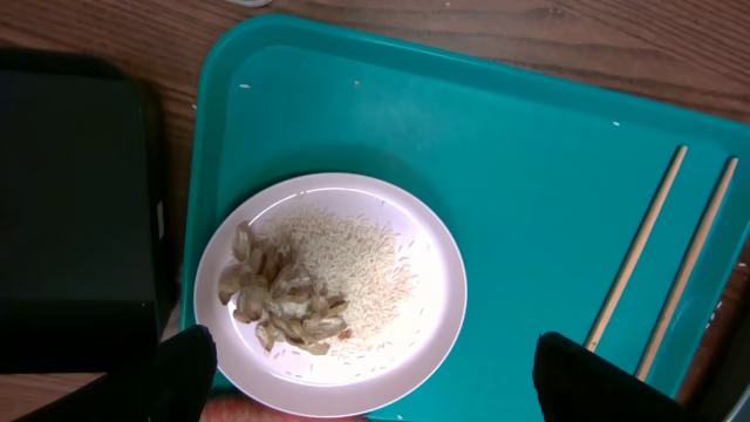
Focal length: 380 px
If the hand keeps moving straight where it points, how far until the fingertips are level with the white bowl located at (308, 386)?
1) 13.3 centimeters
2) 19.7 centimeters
1
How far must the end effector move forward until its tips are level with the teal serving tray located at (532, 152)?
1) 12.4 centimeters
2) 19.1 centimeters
2
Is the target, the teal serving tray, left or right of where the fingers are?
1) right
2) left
1
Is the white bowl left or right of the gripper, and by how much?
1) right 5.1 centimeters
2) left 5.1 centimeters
2
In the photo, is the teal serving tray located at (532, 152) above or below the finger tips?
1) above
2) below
1
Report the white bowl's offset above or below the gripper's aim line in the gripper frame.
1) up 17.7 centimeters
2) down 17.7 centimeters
2
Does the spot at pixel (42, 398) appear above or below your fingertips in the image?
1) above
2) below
2
